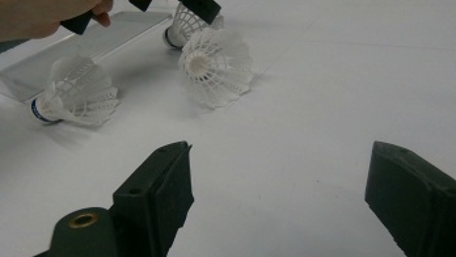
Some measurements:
> Ignore everything else; how wide is the shuttlecock near column 215, row 58?
56 millimetres
